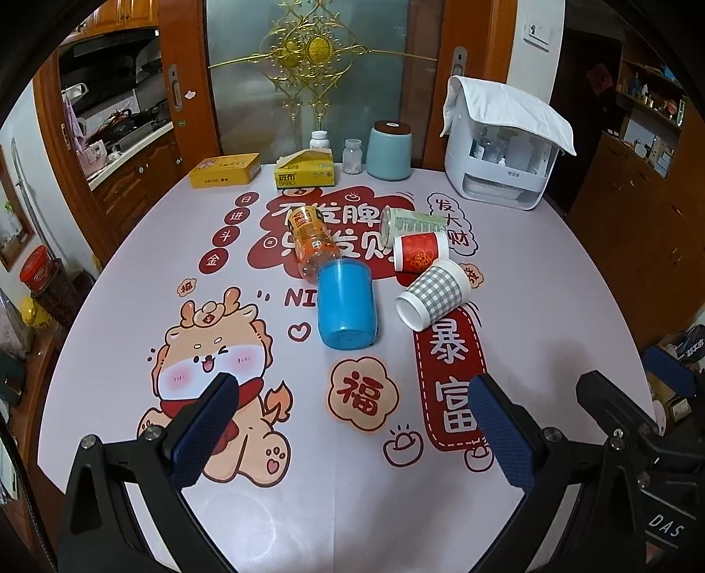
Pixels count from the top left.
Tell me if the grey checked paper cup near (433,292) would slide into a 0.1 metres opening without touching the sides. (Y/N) Y
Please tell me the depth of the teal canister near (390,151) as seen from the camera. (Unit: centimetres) roughly 55.1 centimetres
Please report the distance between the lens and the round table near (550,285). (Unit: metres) roughly 0.418 metres
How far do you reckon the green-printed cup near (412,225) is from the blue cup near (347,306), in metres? roughly 0.189 metres
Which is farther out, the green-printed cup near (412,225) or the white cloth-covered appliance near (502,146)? the white cloth-covered appliance
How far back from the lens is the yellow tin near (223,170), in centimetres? roughly 56.4 centimetres
